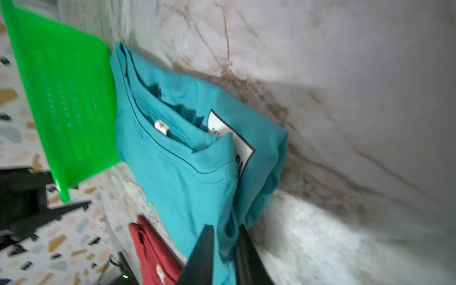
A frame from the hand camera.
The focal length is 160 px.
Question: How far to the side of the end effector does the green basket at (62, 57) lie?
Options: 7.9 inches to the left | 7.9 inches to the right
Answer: 7.9 inches to the left

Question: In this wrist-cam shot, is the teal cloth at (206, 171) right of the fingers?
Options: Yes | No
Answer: No

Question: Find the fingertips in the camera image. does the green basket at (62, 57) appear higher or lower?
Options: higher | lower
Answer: higher

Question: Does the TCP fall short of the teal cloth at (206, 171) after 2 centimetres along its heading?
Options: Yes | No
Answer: Yes

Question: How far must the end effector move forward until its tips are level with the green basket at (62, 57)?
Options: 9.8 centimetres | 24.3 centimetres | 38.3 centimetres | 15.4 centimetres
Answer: 15.4 centimetres

